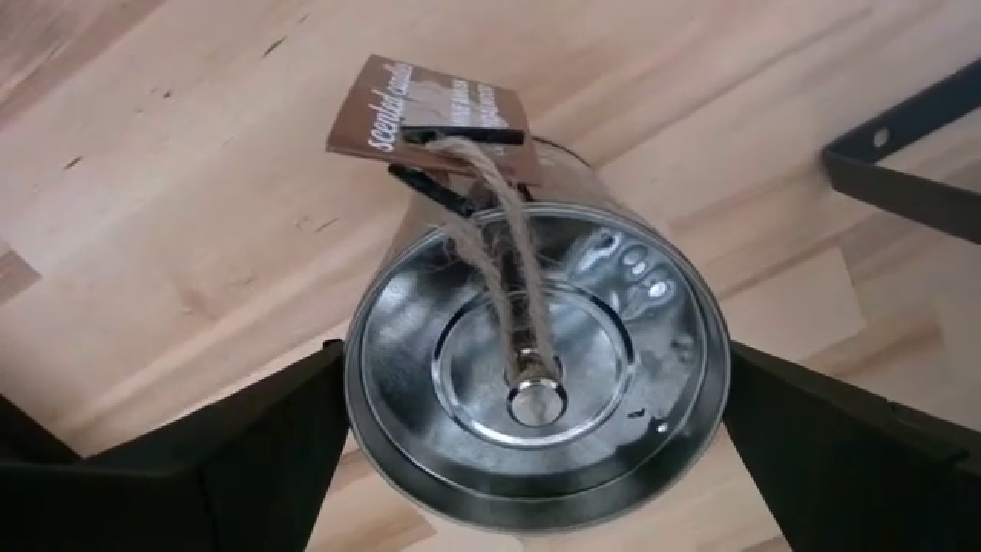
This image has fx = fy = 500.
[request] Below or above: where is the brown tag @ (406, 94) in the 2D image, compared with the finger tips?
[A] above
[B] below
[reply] [A] above
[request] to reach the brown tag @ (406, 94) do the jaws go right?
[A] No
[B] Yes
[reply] [A] No
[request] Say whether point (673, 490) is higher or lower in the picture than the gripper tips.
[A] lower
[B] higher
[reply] [A] lower
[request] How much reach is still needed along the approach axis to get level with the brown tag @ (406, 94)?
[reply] 14 mm
